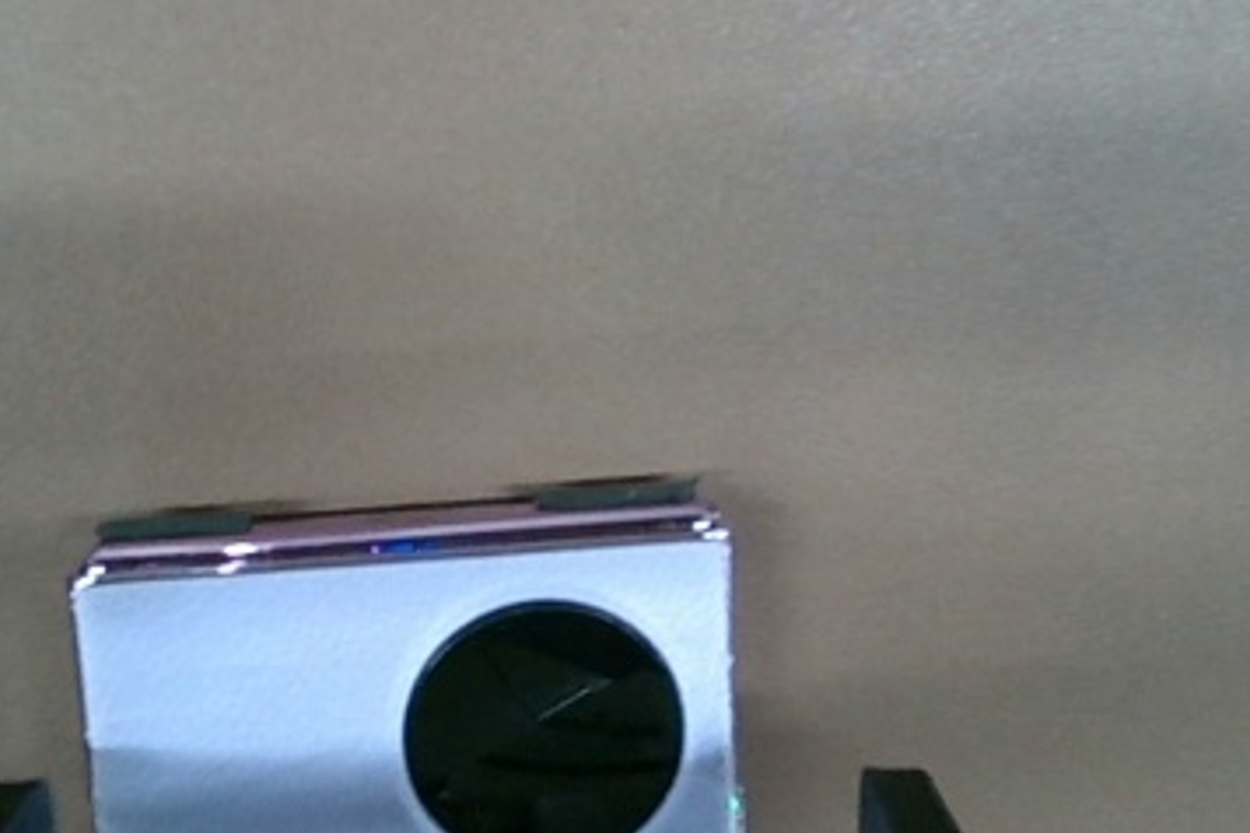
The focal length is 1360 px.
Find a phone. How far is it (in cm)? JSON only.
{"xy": [411, 747], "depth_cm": 15.4}
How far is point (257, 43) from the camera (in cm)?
15.6
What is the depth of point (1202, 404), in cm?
17.1
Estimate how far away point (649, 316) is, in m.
0.16
